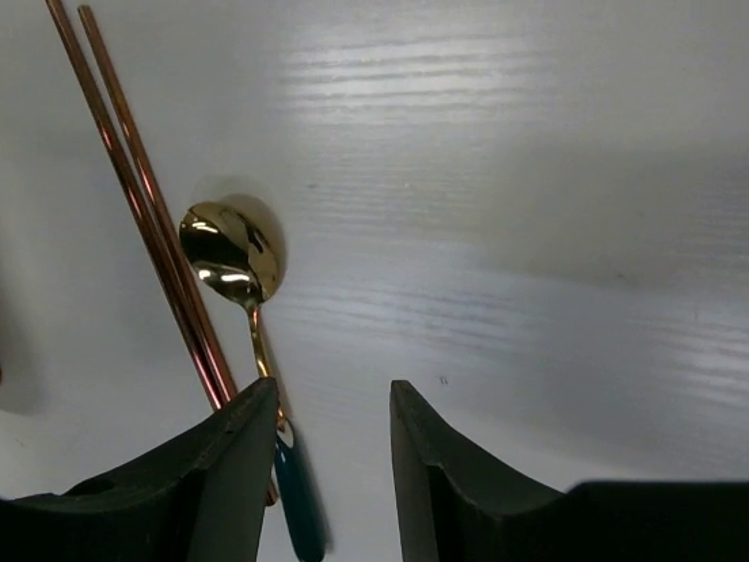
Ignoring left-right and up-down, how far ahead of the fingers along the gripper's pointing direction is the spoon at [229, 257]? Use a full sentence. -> The spoon at [229, 257] lies ahead of the gripper tips, along the gripper axis, by 63 mm.
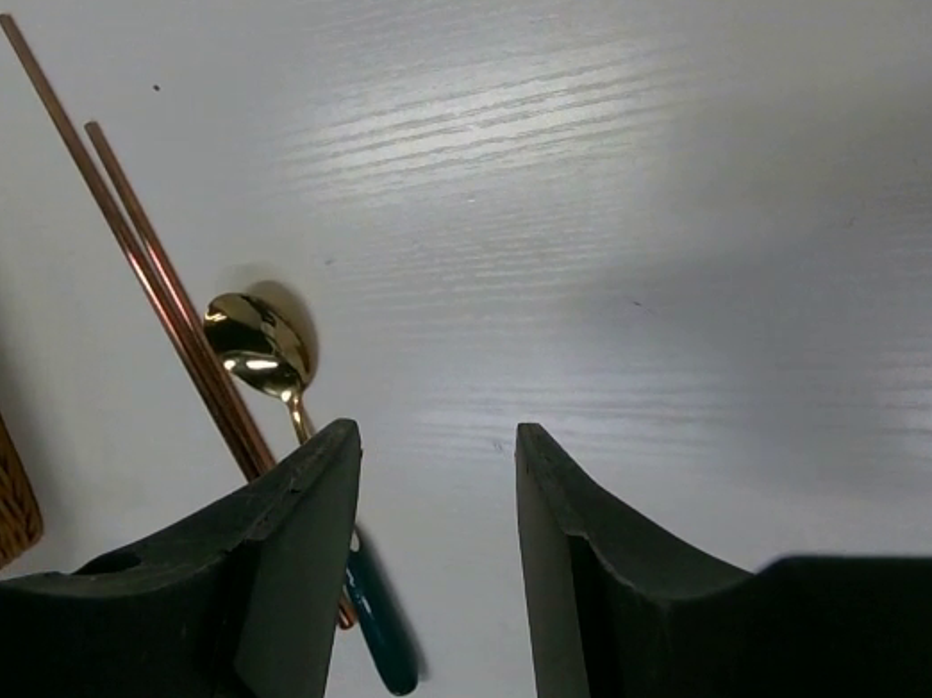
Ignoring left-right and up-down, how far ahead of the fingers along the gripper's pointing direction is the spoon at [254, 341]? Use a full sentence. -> The spoon at [254, 341] lies ahead of the gripper tips, along the gripper axis, by 78 mm.
